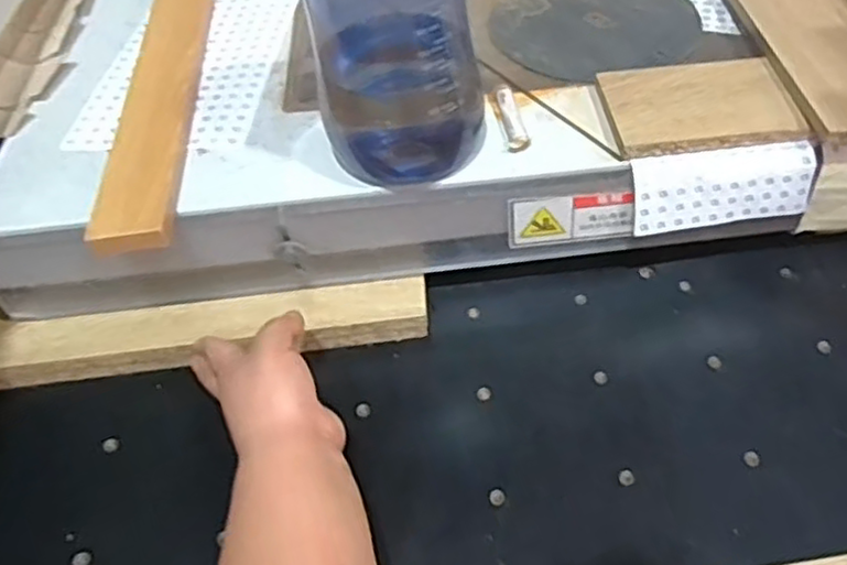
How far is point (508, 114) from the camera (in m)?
0.540
